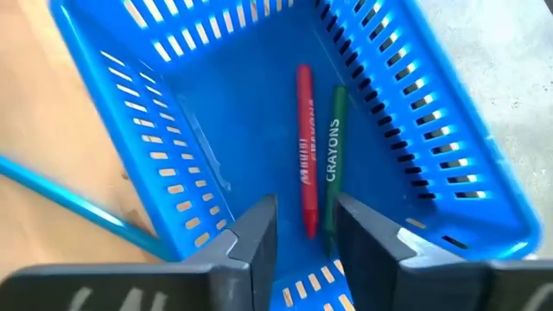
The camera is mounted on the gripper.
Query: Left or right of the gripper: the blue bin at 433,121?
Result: Right for the blue bin at 433,121.
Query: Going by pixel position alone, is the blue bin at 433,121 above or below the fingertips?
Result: In the photo, the blue bin at 433,121 is above the fingertips.
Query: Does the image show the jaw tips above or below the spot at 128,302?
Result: The jaw tips appear above the spot at 128,302 in the image.
